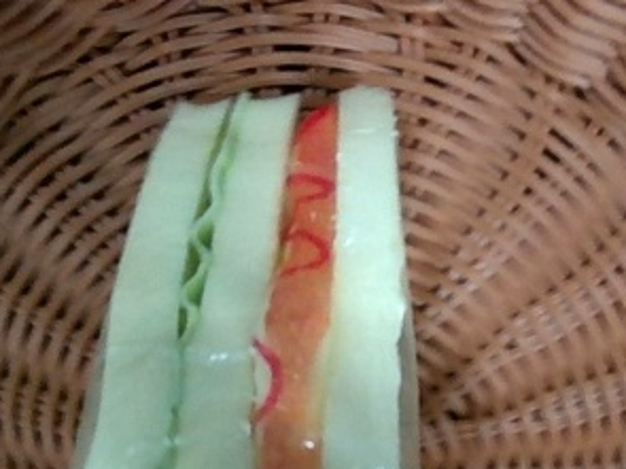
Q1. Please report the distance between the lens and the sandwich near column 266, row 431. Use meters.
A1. 0.120 meters

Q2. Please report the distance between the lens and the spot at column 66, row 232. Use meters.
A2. 0.196 meters

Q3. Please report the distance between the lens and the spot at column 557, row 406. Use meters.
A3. 0.198 meters

